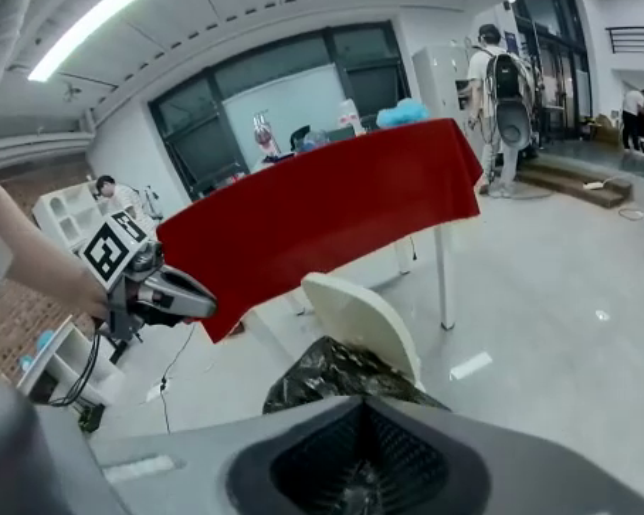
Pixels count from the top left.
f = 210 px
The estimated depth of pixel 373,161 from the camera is 48.3 cm.
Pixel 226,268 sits 55.3 cm from the camera.
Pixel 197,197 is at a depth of 320.4 cm.
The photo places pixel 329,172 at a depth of 49.0 cm.
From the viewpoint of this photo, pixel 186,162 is 299.0 cm away.
